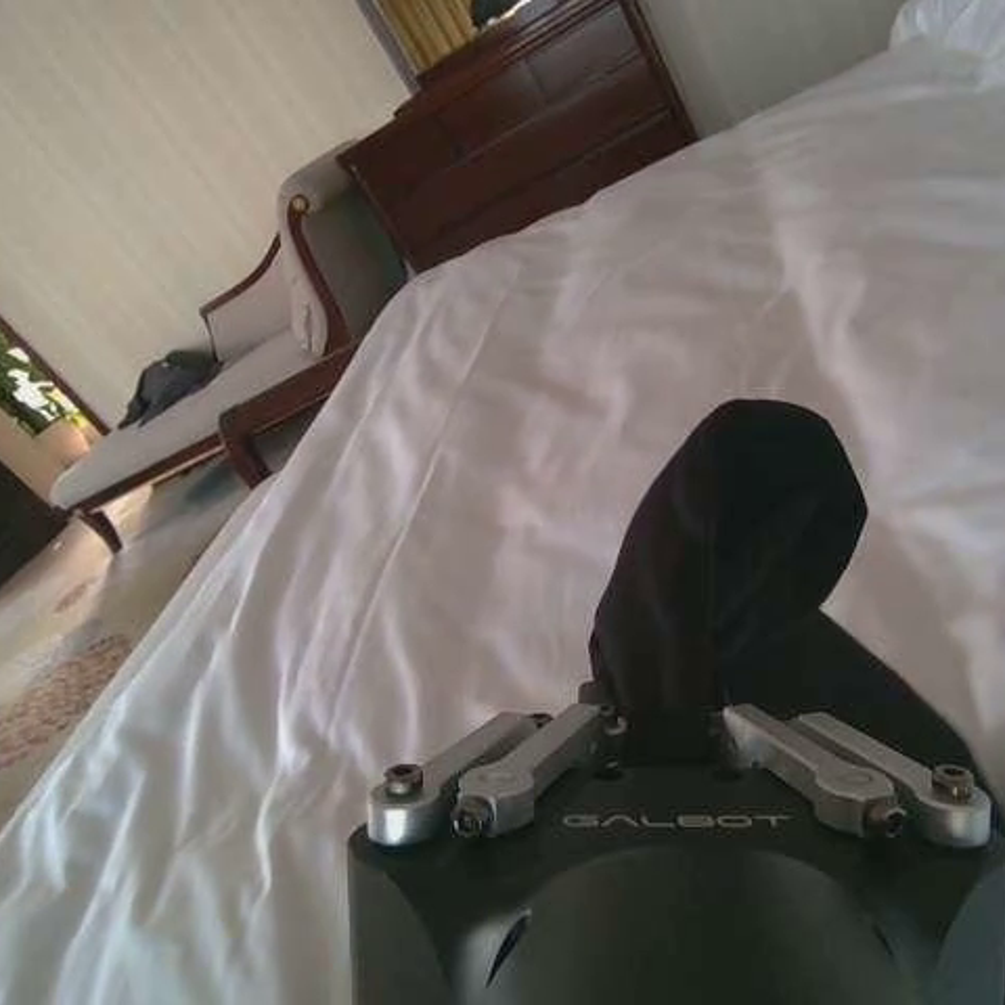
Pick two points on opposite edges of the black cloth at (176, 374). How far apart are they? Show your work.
Actual size: about 44.4 cm
Opposite edges: (127, 406), (211, 353)
Apparent size = sqrt((211 - 127)^2 + (406 - 353)^2) = 99 px
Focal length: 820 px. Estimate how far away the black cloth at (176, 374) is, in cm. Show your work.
Distance = focal length * actual size / apparent size = 820 * 44.4 / 99 = 367.8 cm
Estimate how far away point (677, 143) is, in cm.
277.0
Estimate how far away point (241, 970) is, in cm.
42.5
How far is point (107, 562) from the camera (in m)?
3.613
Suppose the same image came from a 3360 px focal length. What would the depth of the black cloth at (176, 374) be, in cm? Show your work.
Distance = focal length * actual size / apparent size = 3360 * 44.4 / 99 = 1506.9 cm
